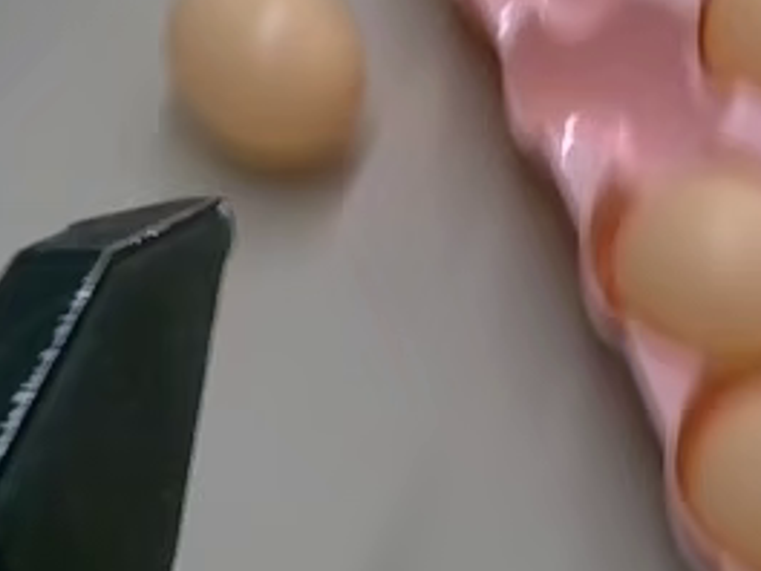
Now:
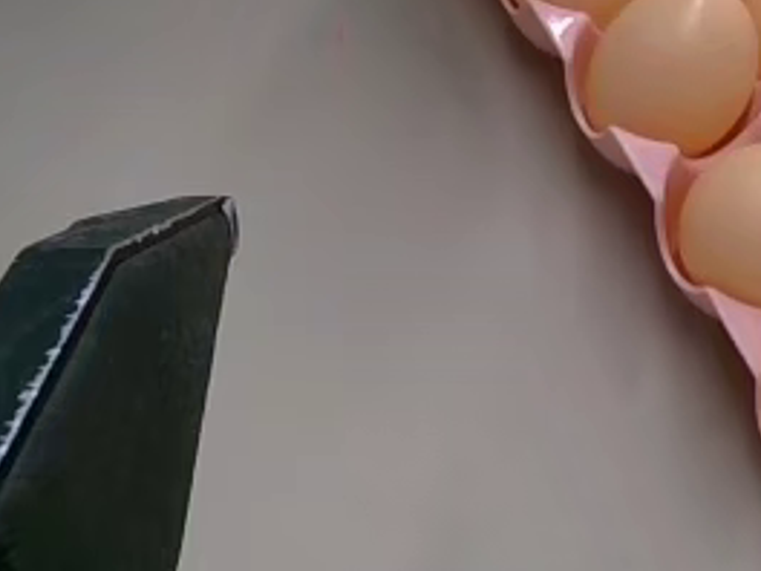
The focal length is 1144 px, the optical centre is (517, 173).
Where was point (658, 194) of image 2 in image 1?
[588, 208]
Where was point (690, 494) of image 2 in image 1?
[587, 549]
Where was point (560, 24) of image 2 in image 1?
[505, 11]
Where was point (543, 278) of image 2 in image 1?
[457, 285]
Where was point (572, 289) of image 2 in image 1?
[487, 301]
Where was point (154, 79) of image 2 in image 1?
[55, 21]
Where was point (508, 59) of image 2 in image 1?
[455, 33]
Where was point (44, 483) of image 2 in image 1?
on the gripper
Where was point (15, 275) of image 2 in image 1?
on the gripper
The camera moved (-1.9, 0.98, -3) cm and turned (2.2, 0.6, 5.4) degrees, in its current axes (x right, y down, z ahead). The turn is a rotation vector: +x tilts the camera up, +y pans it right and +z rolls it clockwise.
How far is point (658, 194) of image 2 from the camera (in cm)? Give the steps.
Match in image 1: (588, 208)
Lens distortion: small
Without the rotation = (588, 208) rotated by (-2.2, -0.6, -5.4) degrees = (581, 246)
Parallax in x = 581 - 658 = -77 px
Pixels from centre = 581 - 517 = 64 px
Depth = (focal length * move right - pixels from centre * move ahead) / parallax = (1144 * (-1.9) - 64 * (-3)) / (-77) = (-2173.6 - (-192)) / (-77) = -1981.6 / (-77) = 25.7 cm
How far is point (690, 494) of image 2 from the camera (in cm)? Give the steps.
Match in image 1: (587, 549)
Lens distortion: small
Without the rotation = (587, 549) rotated by (-2.2, -0.6, -5.4) degrees = (613, 590)
Parallax in y = 590 - 494 = 96 px
Pixels from centre = 590 - 173 = 417 px
Depth = (focal length * move down - pixels from centre * move ahead) / parallax = (1144 * 0.98 - 417 * (-3)) / 96 = (1121.12 - (-1251)) / 96 = 2372.12 / 96 = 24.7 cm
